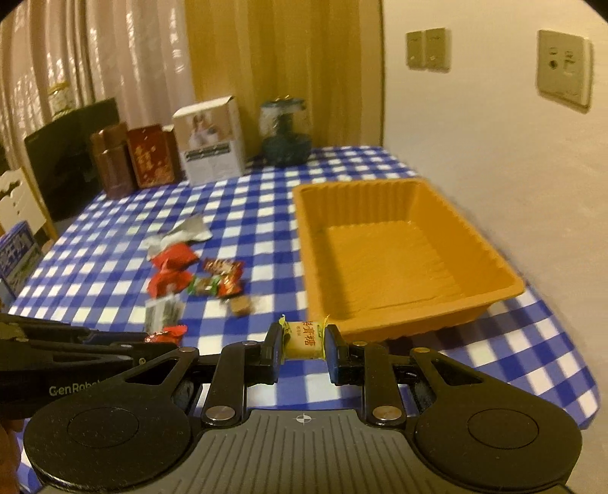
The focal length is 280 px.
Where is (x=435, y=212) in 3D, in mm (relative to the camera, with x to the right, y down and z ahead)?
(186, -71, 367)

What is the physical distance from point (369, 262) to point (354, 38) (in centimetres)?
61.5

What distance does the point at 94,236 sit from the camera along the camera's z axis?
482mm

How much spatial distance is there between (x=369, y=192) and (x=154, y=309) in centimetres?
33.9

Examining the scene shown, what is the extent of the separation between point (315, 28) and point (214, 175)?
0.46 metres

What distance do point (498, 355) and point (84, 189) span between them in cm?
116.6

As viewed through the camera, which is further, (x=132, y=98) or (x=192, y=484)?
(x=132, y=98)

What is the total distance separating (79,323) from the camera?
29.9cm

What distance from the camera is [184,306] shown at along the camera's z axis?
0.32 m

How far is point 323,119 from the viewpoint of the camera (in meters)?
0.70

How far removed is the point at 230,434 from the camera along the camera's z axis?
0.05 meters

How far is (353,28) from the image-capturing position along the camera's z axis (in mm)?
541

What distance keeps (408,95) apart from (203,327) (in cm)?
63.3

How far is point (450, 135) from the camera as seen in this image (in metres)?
0.43

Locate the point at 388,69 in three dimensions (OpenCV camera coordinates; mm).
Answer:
(226, -513, 599)

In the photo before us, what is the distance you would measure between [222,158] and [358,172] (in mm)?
309

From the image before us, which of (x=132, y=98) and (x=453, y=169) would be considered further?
(x=132, y=98)

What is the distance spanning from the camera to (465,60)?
32.0 cm

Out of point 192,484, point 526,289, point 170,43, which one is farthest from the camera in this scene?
point 170,43

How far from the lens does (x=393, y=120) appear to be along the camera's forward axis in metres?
0.66

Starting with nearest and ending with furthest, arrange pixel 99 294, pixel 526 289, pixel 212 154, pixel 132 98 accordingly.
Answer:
pixel 526 289 < pixel 99 294 < pixel 212 154 < pixel 132 98

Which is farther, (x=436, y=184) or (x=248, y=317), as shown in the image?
(x=436, y=184)

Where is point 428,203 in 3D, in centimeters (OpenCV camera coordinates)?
(18.4, -8.7, 38.4)
